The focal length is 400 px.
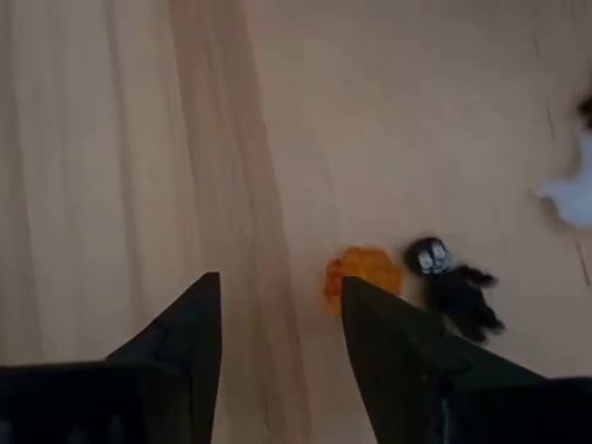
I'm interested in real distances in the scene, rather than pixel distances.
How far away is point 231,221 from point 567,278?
0.10m

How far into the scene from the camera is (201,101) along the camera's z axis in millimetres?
134

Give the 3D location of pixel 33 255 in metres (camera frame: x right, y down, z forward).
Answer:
(-0.087, 0.011, 0.126)

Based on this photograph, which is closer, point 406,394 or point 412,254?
point 406,394

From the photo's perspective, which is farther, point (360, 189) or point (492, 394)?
point (360, 189)

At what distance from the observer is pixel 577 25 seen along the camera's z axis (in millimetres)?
139

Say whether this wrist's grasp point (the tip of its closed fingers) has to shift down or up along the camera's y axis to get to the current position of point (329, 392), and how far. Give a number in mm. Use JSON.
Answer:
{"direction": "down", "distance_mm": 31}

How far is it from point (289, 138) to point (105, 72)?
6.9cm

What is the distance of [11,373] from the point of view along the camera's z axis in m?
0.03

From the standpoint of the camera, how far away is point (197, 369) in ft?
0.21

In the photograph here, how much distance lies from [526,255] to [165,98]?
12.7cm

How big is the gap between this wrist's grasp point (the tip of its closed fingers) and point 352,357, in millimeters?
21

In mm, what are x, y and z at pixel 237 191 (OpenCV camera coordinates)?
(-19, -10, 129)

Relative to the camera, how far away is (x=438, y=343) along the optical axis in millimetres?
71

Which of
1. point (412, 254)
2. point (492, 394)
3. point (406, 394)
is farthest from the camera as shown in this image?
point (412, 254)

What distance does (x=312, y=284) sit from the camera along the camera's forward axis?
0.12 meters

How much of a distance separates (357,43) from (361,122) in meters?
0.03

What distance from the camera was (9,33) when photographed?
0.14 metres

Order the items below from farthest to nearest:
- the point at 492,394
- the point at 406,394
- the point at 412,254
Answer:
the point at 412,254 → the point at 406,394 → the point at 492,394

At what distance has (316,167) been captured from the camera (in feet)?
0.43

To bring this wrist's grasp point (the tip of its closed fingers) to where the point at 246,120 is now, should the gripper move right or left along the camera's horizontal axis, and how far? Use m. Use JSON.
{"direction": "left", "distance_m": 0.019}

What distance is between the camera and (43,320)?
0.12 meters

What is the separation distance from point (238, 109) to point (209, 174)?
0.080 ft

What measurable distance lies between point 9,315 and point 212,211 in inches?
2.95

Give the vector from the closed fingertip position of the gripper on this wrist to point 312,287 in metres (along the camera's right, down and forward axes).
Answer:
(0.003, 0.000, 0.015)

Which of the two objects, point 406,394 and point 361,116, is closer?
point 406,394

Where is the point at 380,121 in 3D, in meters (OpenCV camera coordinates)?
(0.027, -0.033, 0.133)
